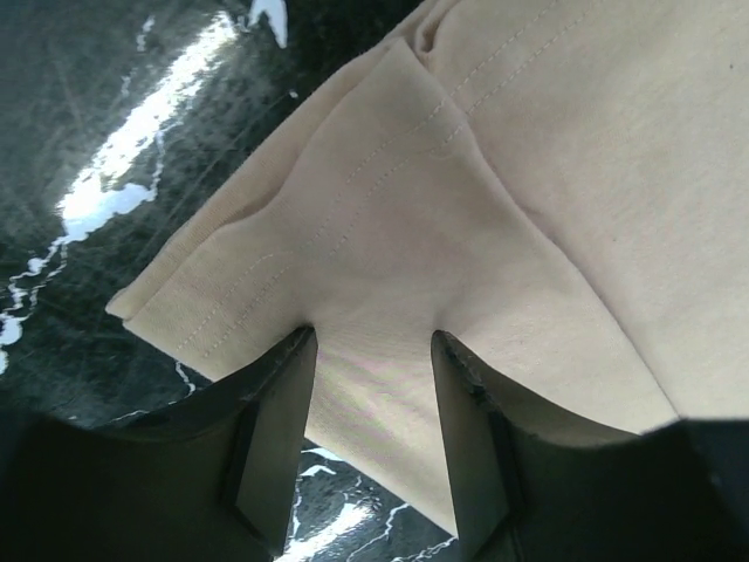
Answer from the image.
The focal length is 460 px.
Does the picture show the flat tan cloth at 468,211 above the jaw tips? yes
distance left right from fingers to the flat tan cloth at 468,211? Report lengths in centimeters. 2.9 centimeters to the right
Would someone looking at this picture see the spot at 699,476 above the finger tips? no
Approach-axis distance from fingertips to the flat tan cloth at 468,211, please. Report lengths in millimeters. 20 millimeters
